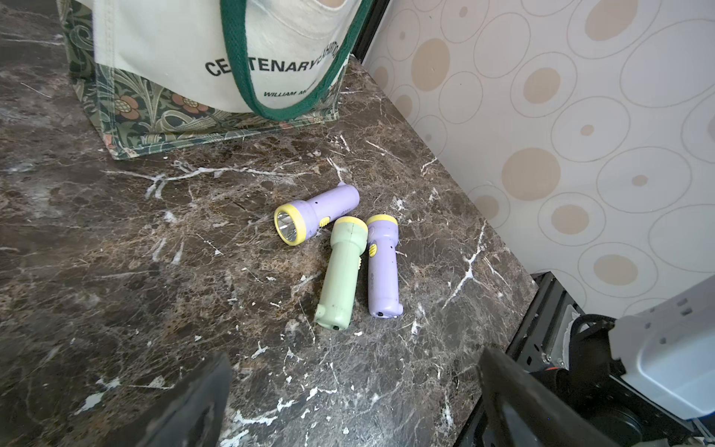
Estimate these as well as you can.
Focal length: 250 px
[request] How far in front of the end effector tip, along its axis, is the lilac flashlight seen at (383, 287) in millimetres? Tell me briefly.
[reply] Estimated 165mm.
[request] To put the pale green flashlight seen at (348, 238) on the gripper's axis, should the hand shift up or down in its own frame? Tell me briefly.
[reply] Move down.
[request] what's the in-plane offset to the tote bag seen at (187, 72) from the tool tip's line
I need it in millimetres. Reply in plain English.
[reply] Needs 149mm left and 100mm up to point at the tote bag.
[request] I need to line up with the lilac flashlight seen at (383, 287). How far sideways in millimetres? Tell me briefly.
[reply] 34mm right, approximately.
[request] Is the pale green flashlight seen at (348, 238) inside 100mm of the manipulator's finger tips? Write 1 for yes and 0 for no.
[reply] 0
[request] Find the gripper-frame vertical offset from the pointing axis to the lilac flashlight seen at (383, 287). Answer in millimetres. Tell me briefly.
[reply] Go 105mm down.
